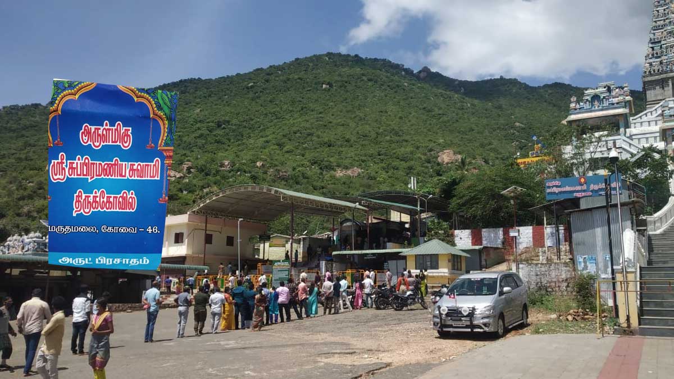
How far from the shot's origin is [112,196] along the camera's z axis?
8.44 metres

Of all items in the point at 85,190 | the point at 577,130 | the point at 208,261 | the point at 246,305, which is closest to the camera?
the point at 85,190

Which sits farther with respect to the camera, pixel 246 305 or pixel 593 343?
pixel 246 305

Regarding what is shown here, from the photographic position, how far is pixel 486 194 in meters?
40.3

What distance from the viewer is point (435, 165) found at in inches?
3120

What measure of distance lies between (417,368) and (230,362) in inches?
148

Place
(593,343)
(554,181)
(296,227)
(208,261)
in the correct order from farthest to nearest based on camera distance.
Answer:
(296,227) > (208,261) > (554,181) > (593,343)

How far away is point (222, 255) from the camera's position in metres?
38.8

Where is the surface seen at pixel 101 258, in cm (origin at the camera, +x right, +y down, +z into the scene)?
(-385, 113, 859)

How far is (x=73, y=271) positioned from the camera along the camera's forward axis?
71.5 ft

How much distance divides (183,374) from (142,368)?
4.16 feet

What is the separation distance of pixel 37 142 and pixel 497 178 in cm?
6663

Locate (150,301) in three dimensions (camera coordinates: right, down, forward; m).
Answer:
(-5.01, 3.00, 14.08)

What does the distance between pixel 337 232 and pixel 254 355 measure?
27757mm

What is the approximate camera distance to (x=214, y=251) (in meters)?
38.7

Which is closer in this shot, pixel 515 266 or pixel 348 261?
pixel 515 266

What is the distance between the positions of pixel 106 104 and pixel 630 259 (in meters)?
14.0

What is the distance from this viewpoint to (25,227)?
52469 millimetres

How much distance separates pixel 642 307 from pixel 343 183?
63.9 m

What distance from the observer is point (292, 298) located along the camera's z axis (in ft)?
63.4

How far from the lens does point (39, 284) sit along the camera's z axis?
2123 cm

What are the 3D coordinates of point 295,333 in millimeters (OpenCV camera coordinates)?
(-1245, 4296, 15586)

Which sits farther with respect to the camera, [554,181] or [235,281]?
[554,181]
